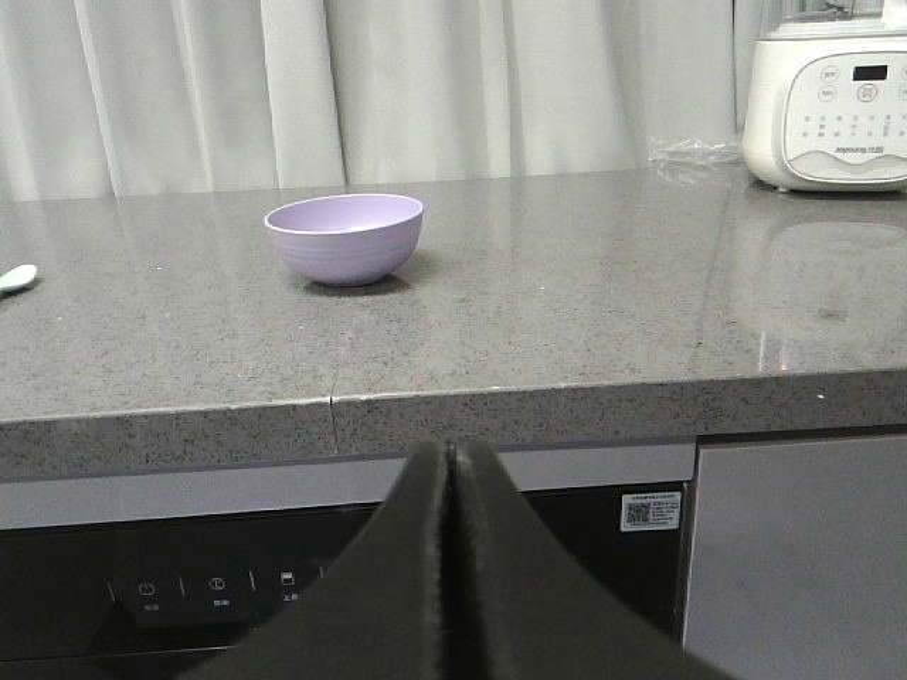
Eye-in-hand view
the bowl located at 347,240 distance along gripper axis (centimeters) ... 42.3
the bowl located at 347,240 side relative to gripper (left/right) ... left
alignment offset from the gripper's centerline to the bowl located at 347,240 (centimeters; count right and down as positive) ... [-7.5, 6.6]
